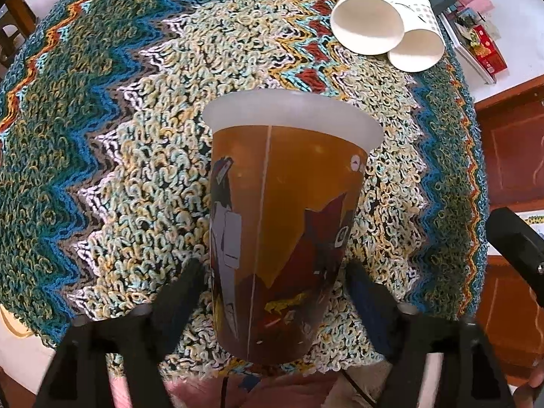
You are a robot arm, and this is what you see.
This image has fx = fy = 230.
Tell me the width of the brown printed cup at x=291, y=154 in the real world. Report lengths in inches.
2.2
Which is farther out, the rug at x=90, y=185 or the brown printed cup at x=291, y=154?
rug
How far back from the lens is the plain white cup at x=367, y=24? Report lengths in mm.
162
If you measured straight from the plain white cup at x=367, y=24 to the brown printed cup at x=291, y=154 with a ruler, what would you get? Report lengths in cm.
19.8
